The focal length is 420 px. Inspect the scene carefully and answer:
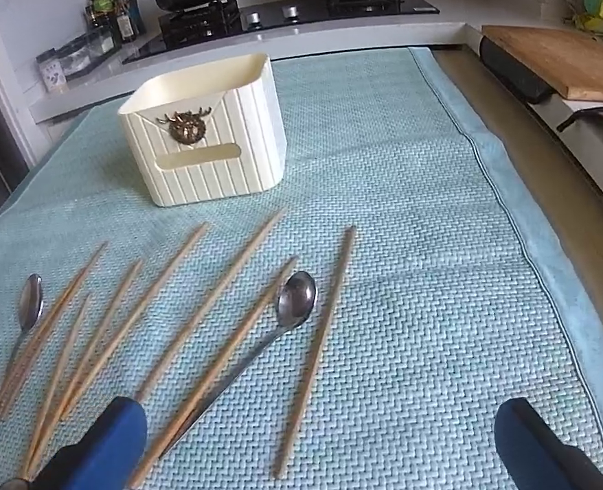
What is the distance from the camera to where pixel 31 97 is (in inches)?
34.57

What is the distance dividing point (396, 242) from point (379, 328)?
98 mm

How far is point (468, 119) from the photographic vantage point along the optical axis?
0.528 m

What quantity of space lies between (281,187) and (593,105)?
0.388m

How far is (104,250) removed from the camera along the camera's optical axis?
0.444 meters

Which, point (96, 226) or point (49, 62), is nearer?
point (96, 226)

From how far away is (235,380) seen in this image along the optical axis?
0.292 meters

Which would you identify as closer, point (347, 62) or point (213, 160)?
point (213, 160)

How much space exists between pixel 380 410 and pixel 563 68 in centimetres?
49.3

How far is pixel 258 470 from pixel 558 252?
30.5cm

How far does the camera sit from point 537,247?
337 millimetres

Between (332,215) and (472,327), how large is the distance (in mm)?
180

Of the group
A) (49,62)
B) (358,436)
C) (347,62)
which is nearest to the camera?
(358,436)

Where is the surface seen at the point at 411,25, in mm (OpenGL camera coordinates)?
(213, 444, -747)

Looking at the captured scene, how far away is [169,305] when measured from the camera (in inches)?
14.15

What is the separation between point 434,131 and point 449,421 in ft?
1.277

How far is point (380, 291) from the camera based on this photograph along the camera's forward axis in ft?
1.084

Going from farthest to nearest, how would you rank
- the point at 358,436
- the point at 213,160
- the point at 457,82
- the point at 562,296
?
the point at 457,82
the point at 213,160
the point at 562,296
the point at 358,436

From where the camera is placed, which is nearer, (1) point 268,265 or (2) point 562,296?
(2) point 562,296

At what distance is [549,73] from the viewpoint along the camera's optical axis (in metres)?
0.438

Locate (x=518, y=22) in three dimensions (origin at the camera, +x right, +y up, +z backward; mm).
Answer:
(450, 481, -718)

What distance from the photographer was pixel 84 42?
3.136ft

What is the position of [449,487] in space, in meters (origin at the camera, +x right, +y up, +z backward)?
(0.087, -0.142, -0.208)
